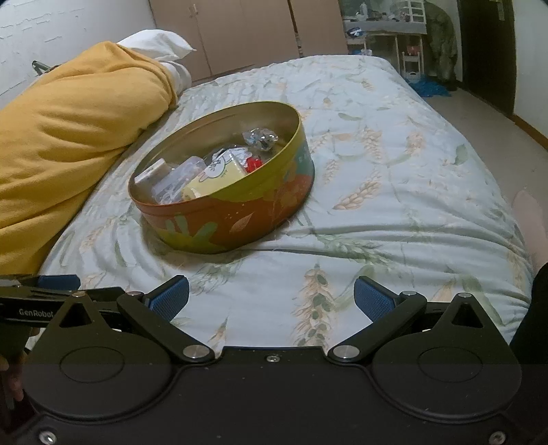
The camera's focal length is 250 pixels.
The estimated depth of the spot at (164,151) from the camera is 41.9 cm.
Of the spot at (111,84) and the spot at (151,73), the more remote from the camera is the spot at (151,73).
Between the spot at (449,292) and the spot at (161,156), the distance is 45.9 cm.
The z-distance from the camera to the spot at (449,292) is 18.0 cm.
Measured from the camera, the spot at (161,156) is 41.3 cm away.
